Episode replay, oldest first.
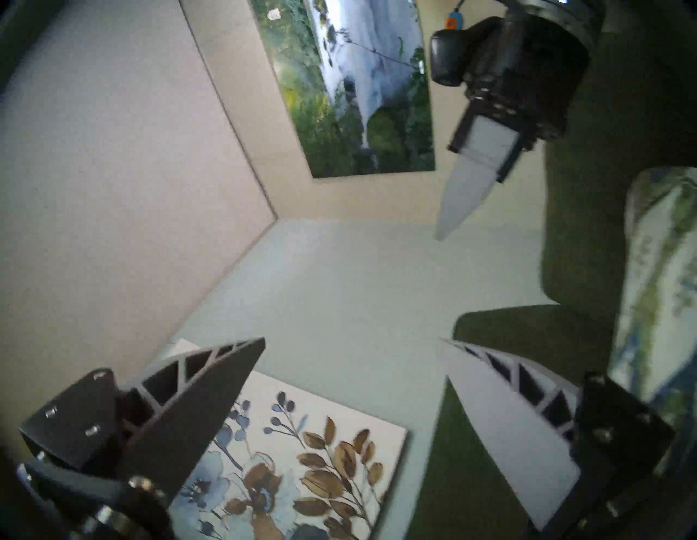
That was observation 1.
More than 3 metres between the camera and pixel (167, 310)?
no
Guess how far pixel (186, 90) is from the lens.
Depth: 1.38 metres.
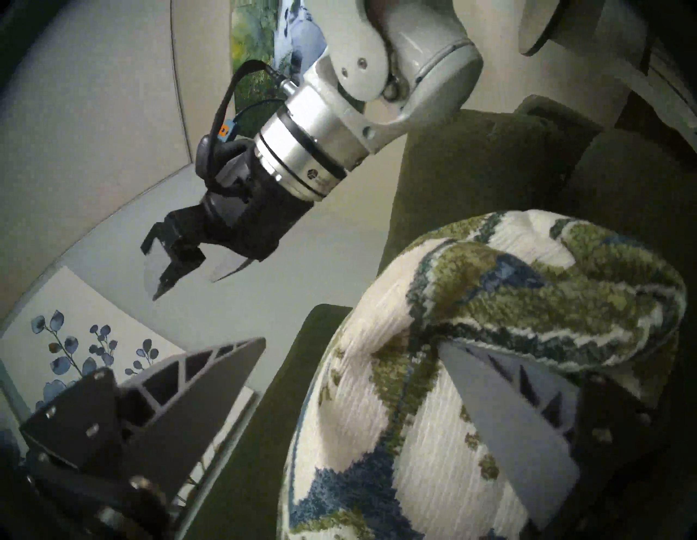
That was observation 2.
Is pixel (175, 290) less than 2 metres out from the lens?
yes
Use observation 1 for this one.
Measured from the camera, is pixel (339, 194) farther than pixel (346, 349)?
yes
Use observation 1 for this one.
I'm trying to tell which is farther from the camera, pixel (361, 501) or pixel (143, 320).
Pixel (143, 320) is further away.
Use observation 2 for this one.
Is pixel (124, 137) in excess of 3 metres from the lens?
no
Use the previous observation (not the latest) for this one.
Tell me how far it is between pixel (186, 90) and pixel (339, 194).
Best guess: 1.15 metres.
